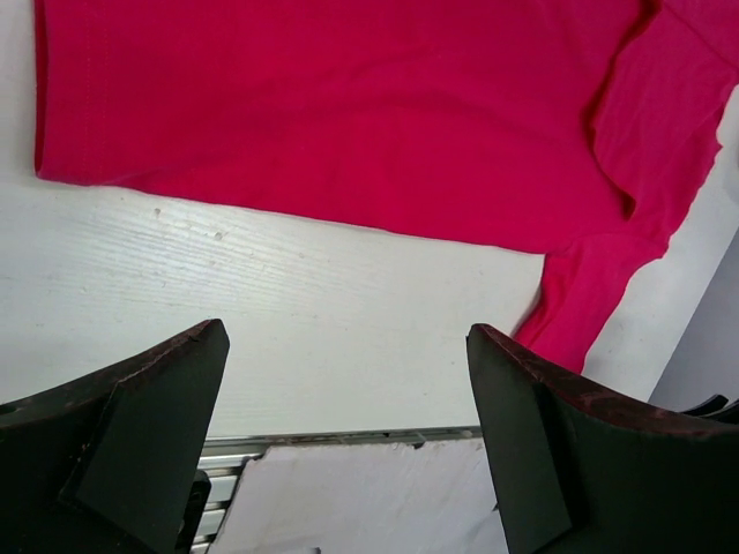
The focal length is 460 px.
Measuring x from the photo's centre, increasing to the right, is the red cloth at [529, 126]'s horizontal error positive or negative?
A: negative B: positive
B: positive
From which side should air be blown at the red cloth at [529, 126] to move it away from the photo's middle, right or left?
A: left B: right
A: left
